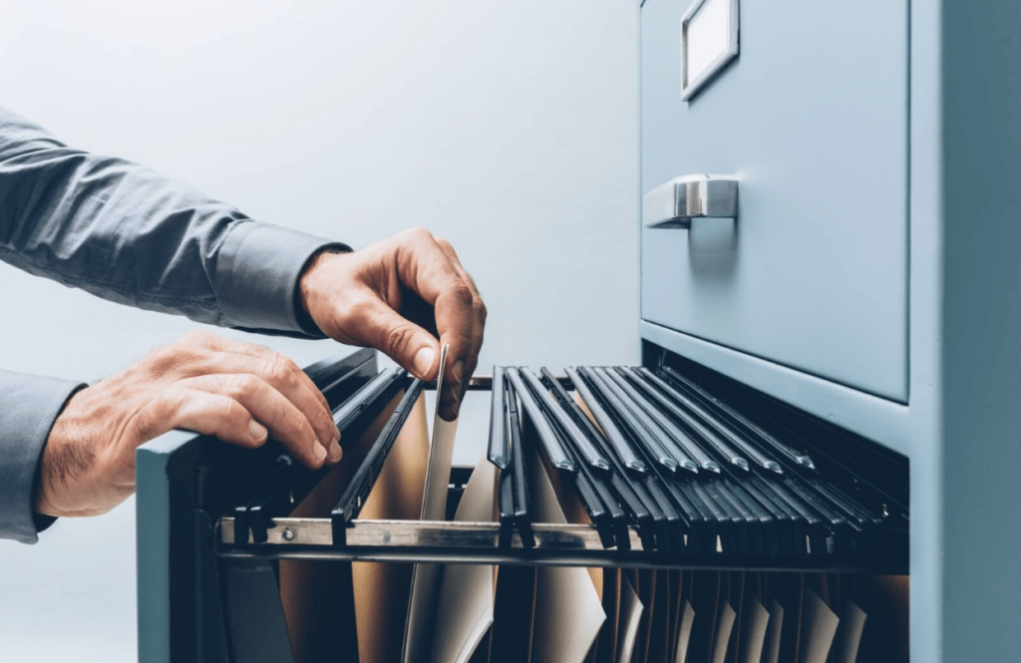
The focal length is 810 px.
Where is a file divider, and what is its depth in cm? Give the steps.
Position in the image: (372, 466)
Edges: (333, 537), (419, 380)
Size in pixels = √((419 − 333)² + (537 − 380)²) = 179 px
Actual size ≈ 13.0 cm
Depth = focal length × actual size / size in pixels = 810 × 13.0 / 179 = 58.8 cm
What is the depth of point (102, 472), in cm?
59.8
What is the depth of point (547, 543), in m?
0.502
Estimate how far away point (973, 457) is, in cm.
45.2
